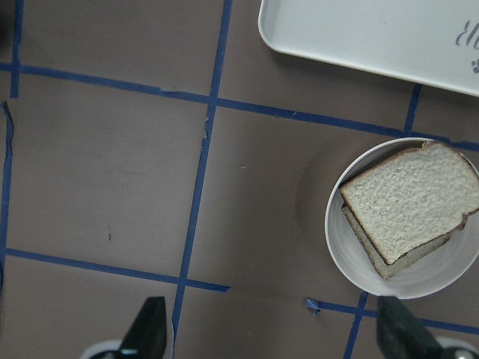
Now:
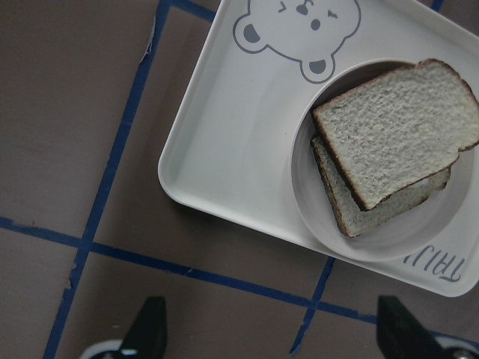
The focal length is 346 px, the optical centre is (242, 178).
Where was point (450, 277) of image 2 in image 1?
out of view
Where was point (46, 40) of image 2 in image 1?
out of view
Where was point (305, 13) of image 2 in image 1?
out of view
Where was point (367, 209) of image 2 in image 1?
moved
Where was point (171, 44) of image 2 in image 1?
out of view
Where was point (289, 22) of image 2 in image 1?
out of view
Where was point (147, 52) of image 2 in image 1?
out of view
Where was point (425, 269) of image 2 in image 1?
out of view
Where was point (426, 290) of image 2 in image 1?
out of view
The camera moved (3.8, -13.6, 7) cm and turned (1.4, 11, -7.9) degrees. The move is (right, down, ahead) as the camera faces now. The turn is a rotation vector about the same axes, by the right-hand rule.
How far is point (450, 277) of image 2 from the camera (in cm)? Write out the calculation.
Match in image 1: out of view, so can't triangulate
Depth ≈ 41.4 cm
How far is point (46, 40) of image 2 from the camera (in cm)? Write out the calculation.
Match in image 1: out of view, so can't triangulate
Depth ≈ 31.1 cm
